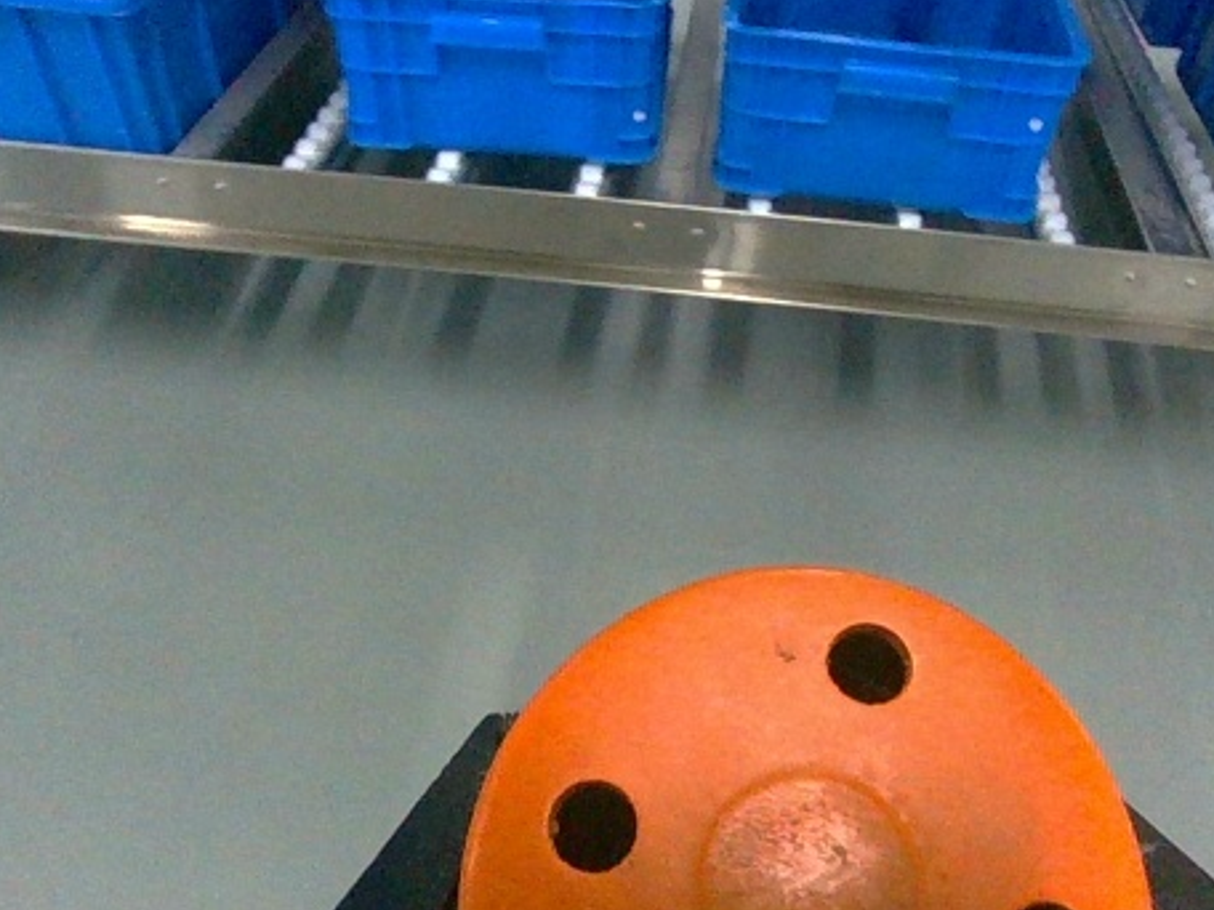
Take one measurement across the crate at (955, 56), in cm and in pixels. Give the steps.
True span ~ 30.9 cm
Endpoints: (727, 33), (1080, 69)
Span in the image = sqrt((1080 - 727)**2 + (69 - 33)**2) = 355 px
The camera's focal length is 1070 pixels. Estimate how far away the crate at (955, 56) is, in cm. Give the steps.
Distance from the camera = focal length * true span / span in the image = 1070 * 30.9 / 355 = 93.1 cm
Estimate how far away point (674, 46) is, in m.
1.350
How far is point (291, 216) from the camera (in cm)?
104.7
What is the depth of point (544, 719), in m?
0.073
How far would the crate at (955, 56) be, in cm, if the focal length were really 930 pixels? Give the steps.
Distance from the camera = focal length * true span / span in the image = 930 * 30.9 / 355 = 80.9 cm
